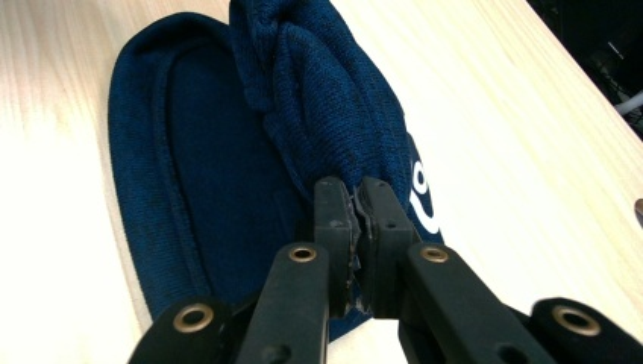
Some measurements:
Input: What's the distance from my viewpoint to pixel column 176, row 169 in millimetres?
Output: 195
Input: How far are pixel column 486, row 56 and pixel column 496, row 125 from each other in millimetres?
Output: 91
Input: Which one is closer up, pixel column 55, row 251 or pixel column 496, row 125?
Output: pixel column 55, row 251
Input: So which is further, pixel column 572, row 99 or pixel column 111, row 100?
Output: pixel column 572, row 99
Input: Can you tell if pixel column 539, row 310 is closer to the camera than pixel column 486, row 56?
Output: yes
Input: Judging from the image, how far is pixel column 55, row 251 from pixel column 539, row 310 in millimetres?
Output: 203
